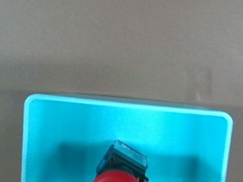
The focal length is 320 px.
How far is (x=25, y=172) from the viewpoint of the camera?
22.6 centimetres

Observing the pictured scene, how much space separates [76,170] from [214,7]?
0.191 metres

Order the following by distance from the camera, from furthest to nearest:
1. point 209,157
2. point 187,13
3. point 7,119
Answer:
point 7,119
point 187,13
point 209,157

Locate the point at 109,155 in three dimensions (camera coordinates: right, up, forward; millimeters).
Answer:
(-9, -53, 260)

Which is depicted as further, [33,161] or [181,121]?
[181,121]

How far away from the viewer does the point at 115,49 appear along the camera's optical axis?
0.921ft

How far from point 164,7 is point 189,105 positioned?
8.9 cm

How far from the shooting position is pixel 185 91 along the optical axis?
0.280m

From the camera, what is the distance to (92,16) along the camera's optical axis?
279 mm

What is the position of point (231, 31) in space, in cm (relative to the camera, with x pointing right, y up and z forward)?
(9.7, 5.3, 27.1)

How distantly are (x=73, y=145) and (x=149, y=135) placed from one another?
70 millimetres

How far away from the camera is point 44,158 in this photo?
10.18 inches

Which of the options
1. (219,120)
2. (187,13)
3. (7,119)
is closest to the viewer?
(219,120)

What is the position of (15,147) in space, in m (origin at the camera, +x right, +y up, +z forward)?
(-0.095, -0.052, 0.299)

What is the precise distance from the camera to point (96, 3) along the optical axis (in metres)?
0.278

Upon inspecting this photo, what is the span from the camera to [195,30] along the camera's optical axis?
0.897 ft

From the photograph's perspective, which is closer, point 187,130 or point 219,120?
point 219,120

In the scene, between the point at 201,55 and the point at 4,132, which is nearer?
the point at 201,55

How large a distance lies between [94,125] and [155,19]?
11.0 cm

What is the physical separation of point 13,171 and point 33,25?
0.442 feet

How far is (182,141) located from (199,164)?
0.025 m

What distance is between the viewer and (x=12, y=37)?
0.942ft

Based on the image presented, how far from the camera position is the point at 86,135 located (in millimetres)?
291
